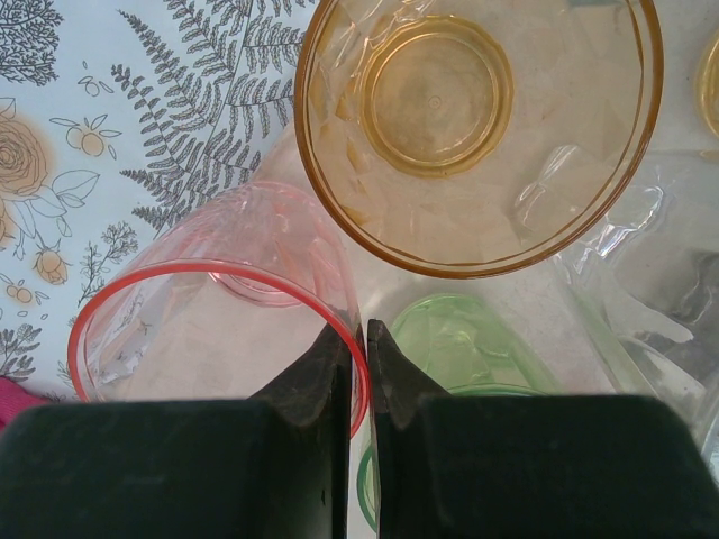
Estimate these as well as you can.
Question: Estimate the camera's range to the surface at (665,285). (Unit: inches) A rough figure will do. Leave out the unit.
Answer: 8

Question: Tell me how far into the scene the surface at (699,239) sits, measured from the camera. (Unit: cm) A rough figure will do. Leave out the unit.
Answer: 20

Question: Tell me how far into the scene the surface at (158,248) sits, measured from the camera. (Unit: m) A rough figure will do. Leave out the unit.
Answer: 0.21

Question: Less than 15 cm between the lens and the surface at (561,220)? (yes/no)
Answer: yes

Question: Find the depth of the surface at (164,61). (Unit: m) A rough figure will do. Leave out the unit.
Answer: 0.19

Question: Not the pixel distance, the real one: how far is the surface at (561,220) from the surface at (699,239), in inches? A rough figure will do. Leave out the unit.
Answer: 5

